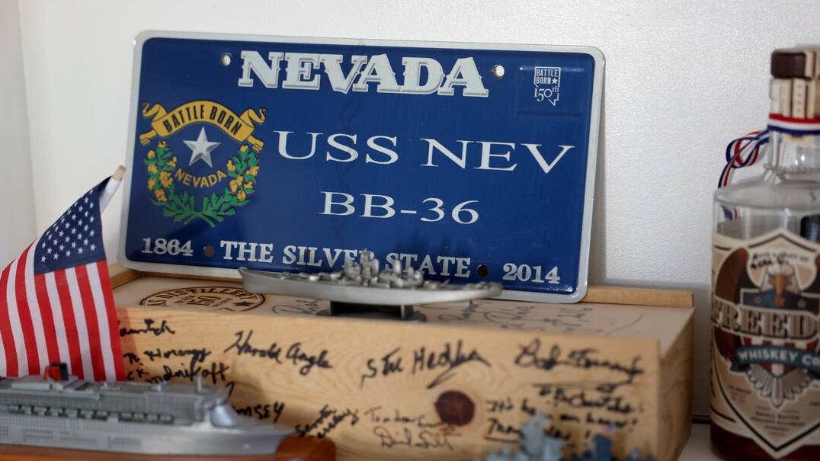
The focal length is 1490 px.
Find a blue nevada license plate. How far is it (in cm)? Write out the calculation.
Pixel: (365, 157)
Edge pixels: (131, 149), (592, 168)
Size in the image = √((592 - 131)² + (168 - 149)²) = 461 px
True size ≈ 30.9 cm
Distance = focal length · true size / size in the image = 1490 · 30.9 / 461 = 99.9 cm
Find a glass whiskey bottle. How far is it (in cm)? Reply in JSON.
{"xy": [798, 287], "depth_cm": 83.6}
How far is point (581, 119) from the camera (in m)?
0.970
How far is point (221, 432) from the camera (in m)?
0.852
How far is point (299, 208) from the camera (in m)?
1.006
